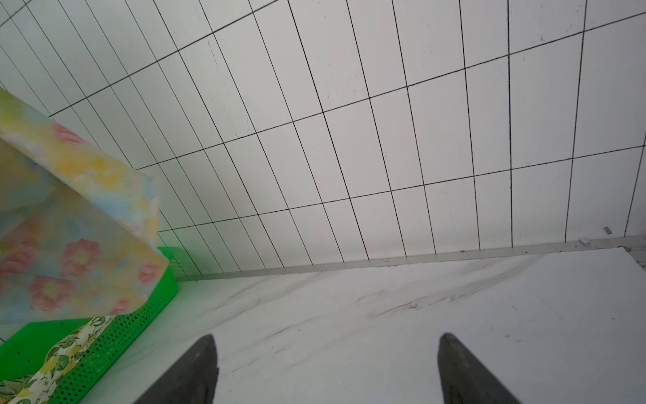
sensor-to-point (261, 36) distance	0.408 metres
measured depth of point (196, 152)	0.557 metres
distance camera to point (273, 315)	0.529 metres
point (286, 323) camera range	0.505 metres
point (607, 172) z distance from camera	0.379 metres
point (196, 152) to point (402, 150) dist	0.409 metres
